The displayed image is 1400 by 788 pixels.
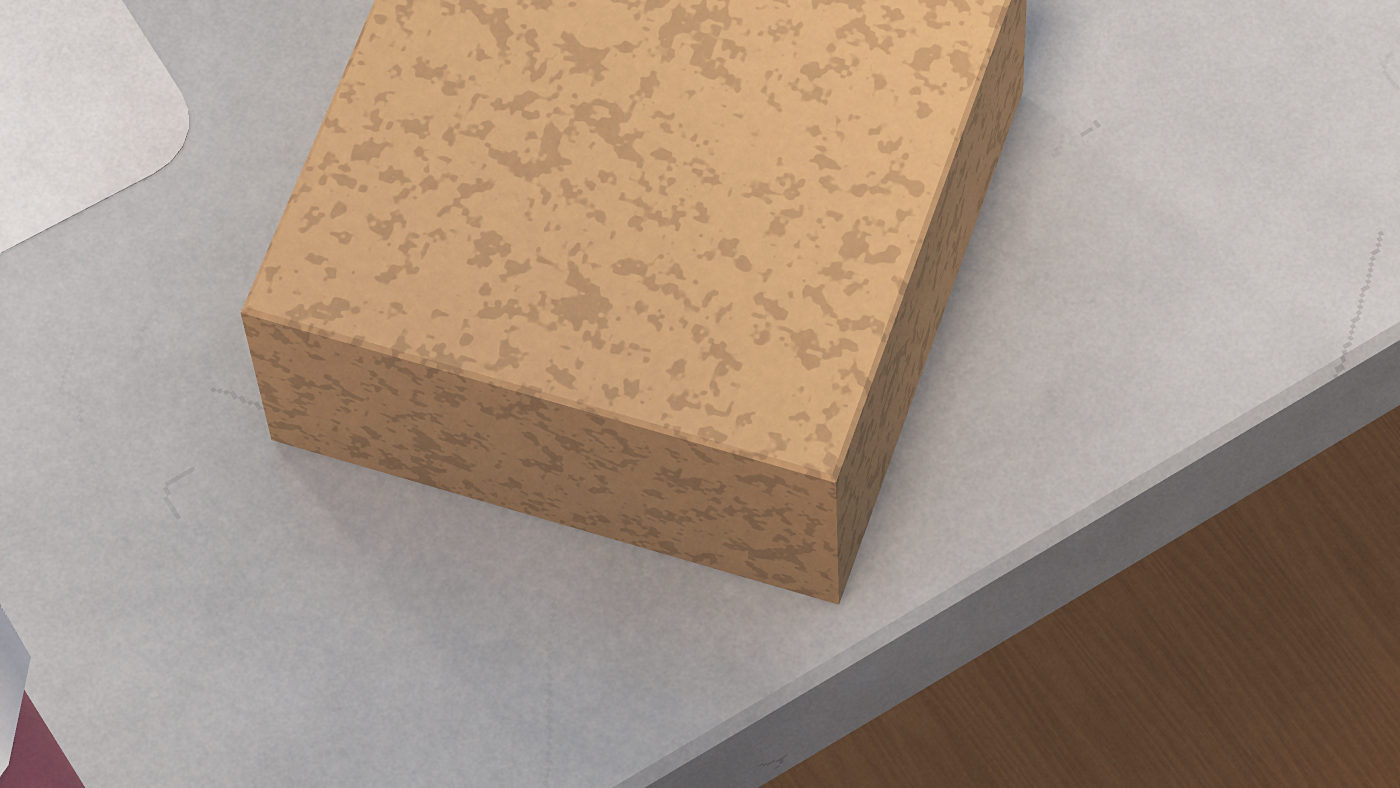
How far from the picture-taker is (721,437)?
0.759 meters

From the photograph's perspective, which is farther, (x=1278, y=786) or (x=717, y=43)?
(x=1278, y=786)

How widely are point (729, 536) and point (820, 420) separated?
3.4cm

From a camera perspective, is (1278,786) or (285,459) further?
(1278,786)

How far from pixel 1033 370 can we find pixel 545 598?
0.087m

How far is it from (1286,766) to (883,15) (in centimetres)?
67.5

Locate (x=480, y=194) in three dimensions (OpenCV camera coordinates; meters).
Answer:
(-0.034, -0.031, 0.780)

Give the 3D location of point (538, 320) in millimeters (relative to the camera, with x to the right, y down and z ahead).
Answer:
(-25, -11, 769)

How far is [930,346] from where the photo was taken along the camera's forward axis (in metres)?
0.813

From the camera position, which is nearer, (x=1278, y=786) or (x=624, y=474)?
(x=624, y=474)

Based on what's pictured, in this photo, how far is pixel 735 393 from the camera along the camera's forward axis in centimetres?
76.2

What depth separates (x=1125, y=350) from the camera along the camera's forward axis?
81.3 centimetres

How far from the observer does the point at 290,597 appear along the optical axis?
0.798 m

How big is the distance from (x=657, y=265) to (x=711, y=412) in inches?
1.05

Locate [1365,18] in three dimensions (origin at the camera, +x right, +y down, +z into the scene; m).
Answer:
(0.111, -0.063, 0.841)

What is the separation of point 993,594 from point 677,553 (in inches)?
2.00

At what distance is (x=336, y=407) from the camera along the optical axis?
31.14 inches

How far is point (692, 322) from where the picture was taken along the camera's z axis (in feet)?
2.519

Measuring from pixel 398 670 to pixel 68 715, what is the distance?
0.052 m

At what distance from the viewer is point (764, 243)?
2.539ft

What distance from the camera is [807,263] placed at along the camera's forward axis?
77.2 cm
